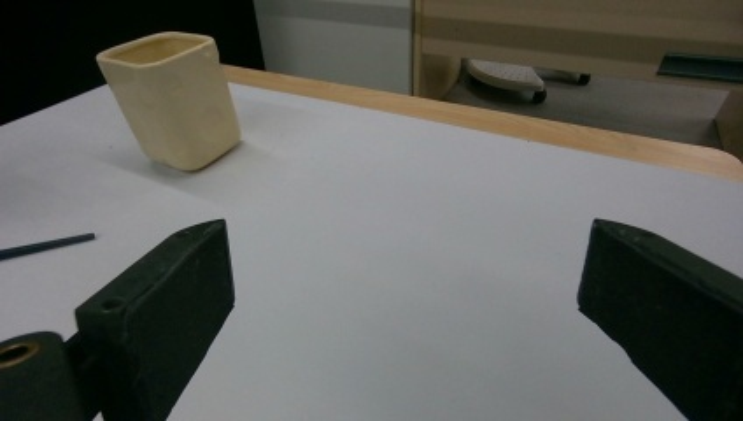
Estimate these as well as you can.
breadth of the cup at (x=170, y=99) = 3.9 inches
lens-to-cup at (x=170, y=99) distance = 12.7 inches
